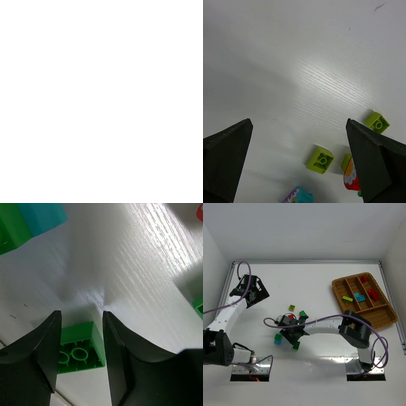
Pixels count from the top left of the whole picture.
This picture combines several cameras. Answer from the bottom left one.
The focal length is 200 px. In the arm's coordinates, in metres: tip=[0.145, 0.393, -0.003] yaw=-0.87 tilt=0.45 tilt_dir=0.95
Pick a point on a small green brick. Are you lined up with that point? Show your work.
Small green brick: at (79, 352)
Spot straight below the gripper: (83, 306)
Gap right in the image ~ 0.000 m
Gap up in the image ~ -0.030 m
Image right, in the arm's axes = (cos(yaw), sin(yaw)) = (cos(-0.87), sin(-0.87)) = (0.645, -0.764)
Image up, in the arm's axes = (-sin(yaw), cos(yaw)) = (0.764, 0.645)
Move = gap right * image right + gap up * image up = 0.000 * (0.645, -0.764) + (-0.030) * (0.764, 0.645) = (-0.023, -0.019) m
New position = tip + move = (0.145, 0.393) + (-0.023, -0.019) = (0.122, 0.374) m
Distance to move = sqrt((-0.023)**2 + (-0.019)**2) = 0.030 m
Lined up (within 0.02 m)? 0.030 >= 0.02, so no
